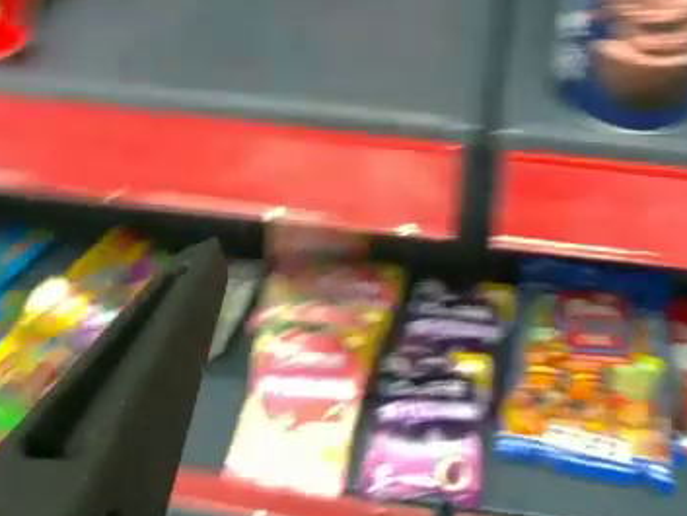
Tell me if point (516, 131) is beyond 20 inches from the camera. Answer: No.
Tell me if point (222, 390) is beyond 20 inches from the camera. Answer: Yes.
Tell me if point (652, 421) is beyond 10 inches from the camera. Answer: Yes.
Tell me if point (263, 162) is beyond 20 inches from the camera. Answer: No.
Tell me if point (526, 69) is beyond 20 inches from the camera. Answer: No.
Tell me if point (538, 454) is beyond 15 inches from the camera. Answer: Yes.
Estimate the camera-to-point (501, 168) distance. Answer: Looks like 9.8 inches.
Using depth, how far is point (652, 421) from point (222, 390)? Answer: ~17.1 inches
